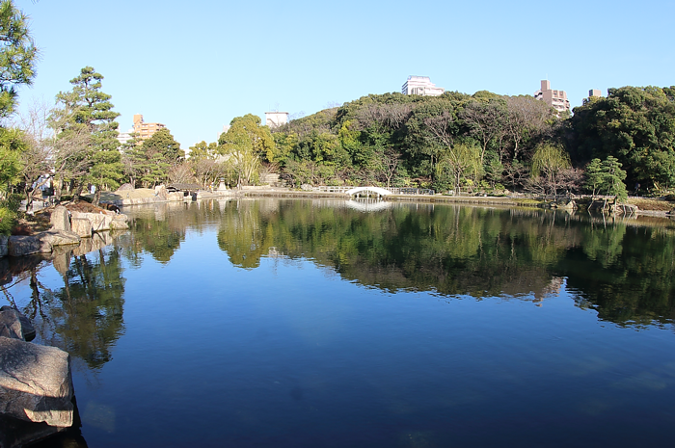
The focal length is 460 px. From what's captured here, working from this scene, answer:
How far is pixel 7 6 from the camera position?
8094 mm

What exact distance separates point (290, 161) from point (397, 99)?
19157 millimetres

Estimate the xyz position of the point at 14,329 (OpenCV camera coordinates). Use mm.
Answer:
(-4557, 1498, 6551)

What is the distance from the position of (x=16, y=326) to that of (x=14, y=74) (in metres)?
5.39

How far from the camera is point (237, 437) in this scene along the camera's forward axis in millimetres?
5285

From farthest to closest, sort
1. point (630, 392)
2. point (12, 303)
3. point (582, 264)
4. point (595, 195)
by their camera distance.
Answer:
point (595, 195) → point (582, 264) → point (12, 303) → point (630, 392)

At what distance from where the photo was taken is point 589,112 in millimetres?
39156

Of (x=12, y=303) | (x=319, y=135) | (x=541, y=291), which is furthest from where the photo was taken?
(x=319, y=135)

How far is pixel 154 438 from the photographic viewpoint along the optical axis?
207 inches

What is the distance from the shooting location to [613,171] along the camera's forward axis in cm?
3216

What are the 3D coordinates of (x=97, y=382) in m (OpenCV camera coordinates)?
(-3.36, 2.22, 6.50)

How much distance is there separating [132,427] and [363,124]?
5399 centimetres

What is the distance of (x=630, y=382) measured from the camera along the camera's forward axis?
22.6ft

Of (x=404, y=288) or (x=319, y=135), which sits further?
(x=319, y=135)

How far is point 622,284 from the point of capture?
12.5m

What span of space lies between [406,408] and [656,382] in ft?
13.1

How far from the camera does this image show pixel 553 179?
38.1 m

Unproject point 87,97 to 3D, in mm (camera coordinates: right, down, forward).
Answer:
(-13305, -6717, 24656)

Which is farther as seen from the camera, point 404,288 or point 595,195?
point 595,195

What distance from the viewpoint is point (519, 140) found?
46.5 m

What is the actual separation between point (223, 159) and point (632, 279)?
48.9m

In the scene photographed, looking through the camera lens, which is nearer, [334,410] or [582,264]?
[334,410]

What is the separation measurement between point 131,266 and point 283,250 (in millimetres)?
5275
